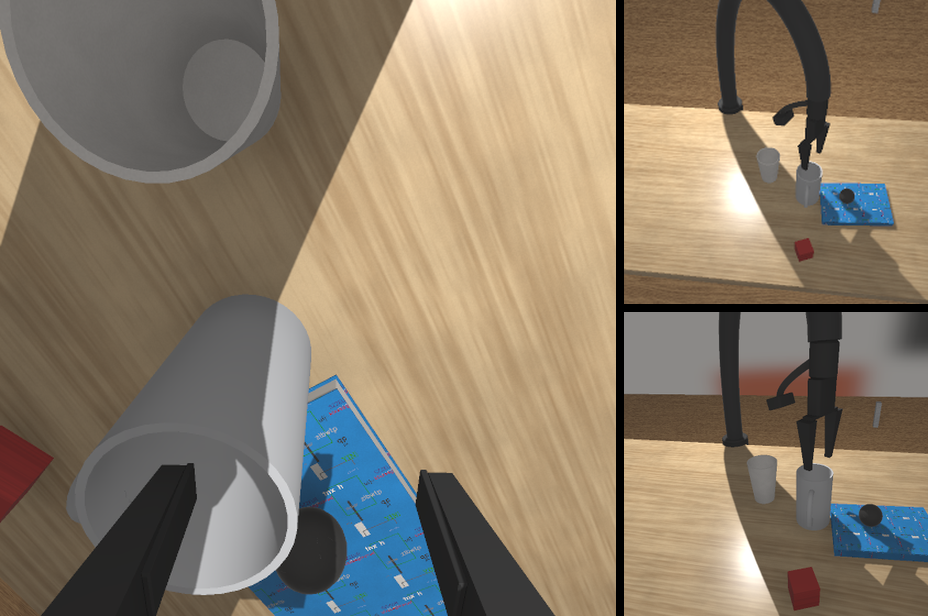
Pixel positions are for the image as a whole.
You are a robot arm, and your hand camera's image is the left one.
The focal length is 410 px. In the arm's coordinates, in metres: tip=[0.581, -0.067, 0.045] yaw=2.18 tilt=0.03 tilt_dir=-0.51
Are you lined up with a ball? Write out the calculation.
Ball: at (315, 553)
Where the gripper would land: (316, 331)
Error right in the image ≈ 0.005 m
Error up in the image ≈ -0.103 m
Image right, in the arm's axes = (cos(yaw), sin(yaw)) = (cos(2.18), sin(2.18)) = (-0.572, 0.820)
Image up, in the arm's axes = (-sin(yaw), cos(yaw)) = (-0.820, -0.572)
Move = error right × image right + error up × image up = 0.005 × (-0.572, 0.820) + (-0.103) × (-0.820, -0.572) = (0.082, 0.063) m
Target = tip + move = (0.581, -0.067) + (0.082, 0.063) = (0.663, -0.004) m
Length of the move = √(0.082² + 0.063²) = 0.103 m
Lined up (within 0.02 m)? 0.103 ≥ 0.02, so no
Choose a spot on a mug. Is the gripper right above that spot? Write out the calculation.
Mug: at (236, 405)
Where the gripper would land: (316, 331)
Error right in the image ≈ -0.023 m
Error up in the image ≈ 0.017 m (measured in the arm's xy plane; from this camera angle, the point appears below the landing spot)
Image right, in the arm's axes = (cos(yaw), sin(yaw)) = (cos(2.18), sin(2.18)) = (-0.572, 0.820)
Image up, in the arm's axes = (-sin(yaw), cos(yaw)) = (-0.820, -0.572)
Move = error right × image right + error up × image up = -0.023 × (-0.572, 0.820) + 0.017 × (-0.820, -0.572) = (-0.001, -0.029) m
Target = tip + move = (0.581, -0.067) + (-0.001, -0.029) = (0.580, -0.096) m
Length of the move = √((-0.001)² + (-0.029)²) = 0.029 m
Lined up (within 0.02 m)? 0.029 ≥ 0.02, so no
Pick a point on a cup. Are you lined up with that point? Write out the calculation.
Cup: at (147, 79)
Where the gripper would land: (316, 331)
Error right in the image ≈ -0.067 m
Error up in the image ≈ 0.117 m
Image right, in the arm's axes = (cos(yaw), sin(yaw)) = (cos(2.18), sin(2.18)) = (-0.572, 0.820)
Image up, in the arm's axes = (-sin(yaw), cos(yaw)) = (-0.820, -0.572)
Move = error right × image right + error up × image up = -0.067 × (-0.572, 0.820) + 0.117 × (-0.820, -0.572) = (-0.058, -0.122) m
Target = tip + move = (0.581, -0.067) + (-0.058, -0.122) = (0.523, -0.189) m
Length of the move = √((-0.058)² + (-0.122)²) = 0.135 m
Lined up (within 0.02 m)? 0.135 ≥ 0.02, so no
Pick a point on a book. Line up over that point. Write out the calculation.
Book: at (365, 517)
Where the gripper would land: (316, 331)
Error right in the image ≈ 0.034 m
Error up in the image ≈ -0.115 m
Image right, in the arm's axes = (cos(yaw), sin(yaw)) = (cos(2.18), sin(2.18)) = (-0.572, 0.820)
Image up, in the arm's axes = (-sin(yaw), cos(yaw)) = (-0.820, -0.572)
Move = error right × image right + error up × image up = 0.034 × (-0.572, 0.820) + (-0.115) × (-0.820, -0.572) = (0.075, 0.094) m
Target = tip + move = (0.581, -0.067) + (0.075, 0.094) = (0.656, 0.027) m
Length of the move = √(0.075² + 0.094²) = 0.120 m
Lined up before the move (within 0.02 m)? 0.120 ≥ 0.02, so no
